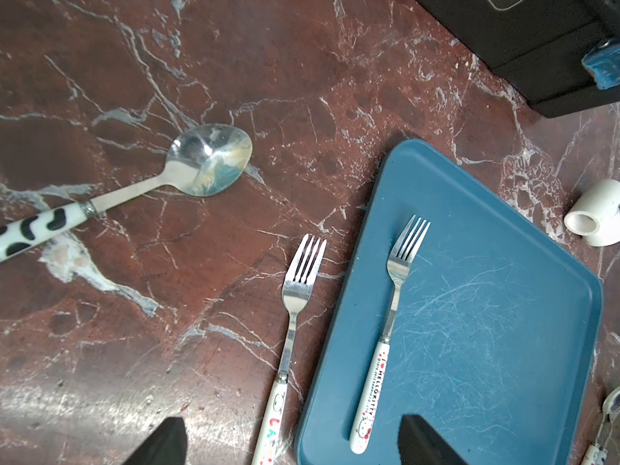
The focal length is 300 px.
the cow-patterned spoon located at (210, 151) ahead of fingertips along the gripper's axis	10.8 cm
shift to point the fingers at the cow-patterned spoon located at (210, 151)	left: 4.4 cm, up: 6.2 cm
L/R of the blue tray located at (494, 338) w.r.t. gripper	right
the blue tray located at (494, 338) forward separation from the gripper tips along the gripper's pointing direction	17.6 cm
